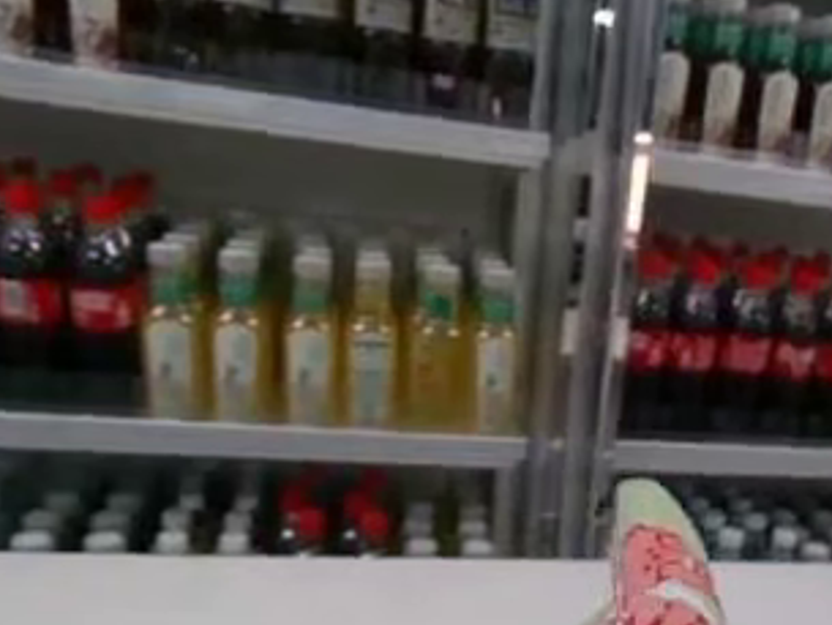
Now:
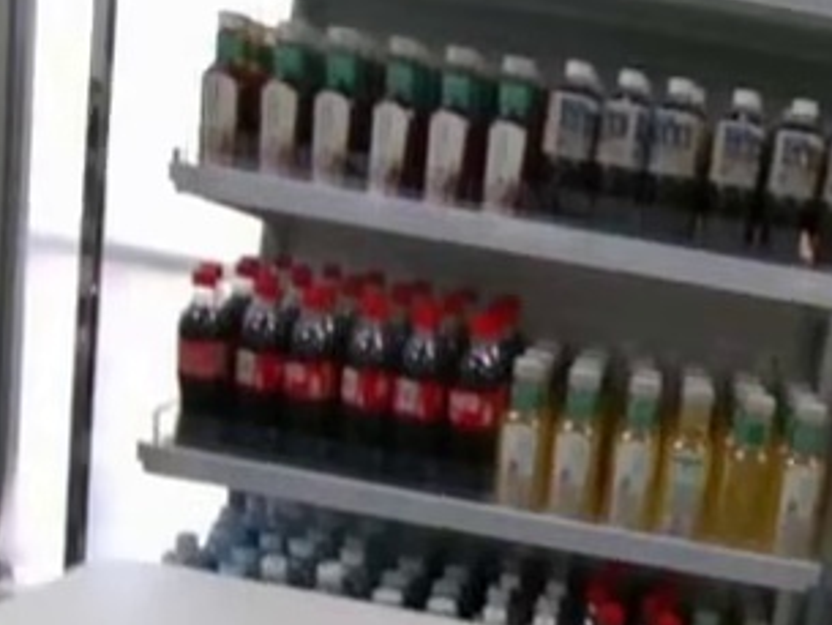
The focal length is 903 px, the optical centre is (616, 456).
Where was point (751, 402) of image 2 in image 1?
[432, 273]
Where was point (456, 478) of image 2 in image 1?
[97, 393]
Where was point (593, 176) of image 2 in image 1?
[213, 17]
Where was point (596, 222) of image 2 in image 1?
[225, 74]
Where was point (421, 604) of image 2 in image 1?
[77, 543]
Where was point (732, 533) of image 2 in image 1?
[432, 417]
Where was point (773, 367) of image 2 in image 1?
[463, 237]
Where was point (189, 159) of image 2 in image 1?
out of view
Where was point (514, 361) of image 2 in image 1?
[147, 247]
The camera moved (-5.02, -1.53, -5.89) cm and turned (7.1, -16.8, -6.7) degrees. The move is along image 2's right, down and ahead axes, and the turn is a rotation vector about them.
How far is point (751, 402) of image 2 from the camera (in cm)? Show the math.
In image 1: (432, 273)
Lens distortion: small
Corrected for the turn = (432, 273) rotated by (-7.1, 16.8, 6.7) degrees = (716, 385)
Parallax in x = 716 - 751 = -35 px
Pixels from centre = 716 - 616 = 100 px
Depth = (focal length · move right - pixels from centre · move ahead) / parallax = (903 · (-5.02) - 100 · (-5.89)) / (-35) = (-4533.06 - (-589)) / (-35) = -3944.06 / (-35) = 112.7 cm
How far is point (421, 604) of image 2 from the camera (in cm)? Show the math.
In image 1: (77, 543)
Lens distortion: small
Corrected for the turn = (77, 543) rotated by (-7.1, 16.8, 6.7) degrees = (373, 598)
Parallax in x = 373 - 421 = -48 px
Pixels from centre = 373 - 616 = -243 px
Depth = (focal length · move right - pixels from centre · move ahead) / parallax = (903 · (-5.02) - (-243) · (-5.89)) / (-48) = (-4533.06 - 1431.27) / (-48) = -5964.33 / (-48) = 124.3 cm
